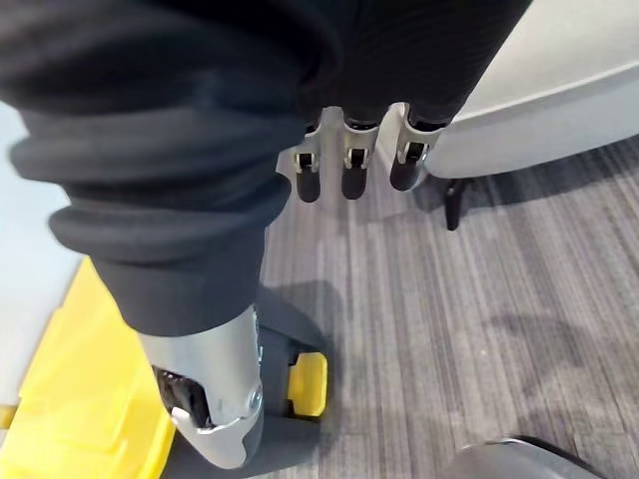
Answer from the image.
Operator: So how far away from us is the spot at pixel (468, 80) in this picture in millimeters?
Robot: 78
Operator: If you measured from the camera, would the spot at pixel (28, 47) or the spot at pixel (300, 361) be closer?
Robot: spot at pixel (28, 47)
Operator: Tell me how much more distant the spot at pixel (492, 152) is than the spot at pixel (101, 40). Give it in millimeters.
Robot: 393
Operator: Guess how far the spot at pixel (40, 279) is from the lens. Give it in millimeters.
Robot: 526
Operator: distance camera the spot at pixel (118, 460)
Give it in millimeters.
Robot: 274
